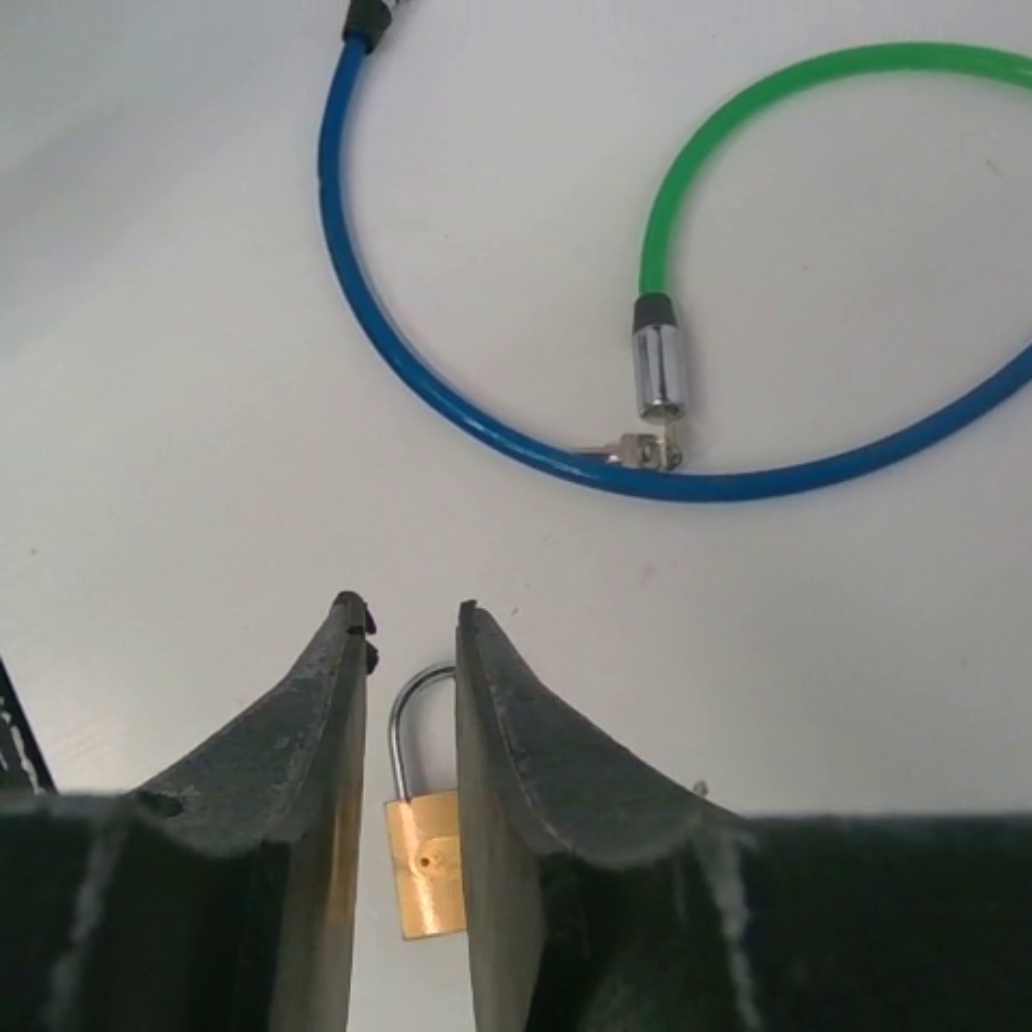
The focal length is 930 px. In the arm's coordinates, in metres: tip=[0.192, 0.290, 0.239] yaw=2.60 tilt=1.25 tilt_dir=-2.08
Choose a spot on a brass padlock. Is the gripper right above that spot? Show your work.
Brass padlock: pixel (418, 815)
Where the gripper would land: (474, 765)
Offset right in the picture ≈ -0.022 m
Offset up in the picture ≈ -0.020 m
Picture right, in the arm's axes = (cos(yaw), sin(yaw)) = (cos(2.60), sin(2.60)) = (-0.857, 0.516)
Picture up, in the arm's axes = (-sin(yaw), cos(yaw)) = (-0.516, -0.857)
Move = offset right * picture right + offset up * picture up = -0.022 * (-0.857, 0.516) + (-0.020) * (-0.516, -0.857) = (0.029, 0.006) m
New position = tip + move = (0.192, 0.290) + (0.029, 0.006) = (0.221, 0.296) m
Length of the move = sqrt(0.029^2 + 0.006^2) = 0.030 m
Lined up (within 0.02 m)? 0.030 >= 0.02, so no
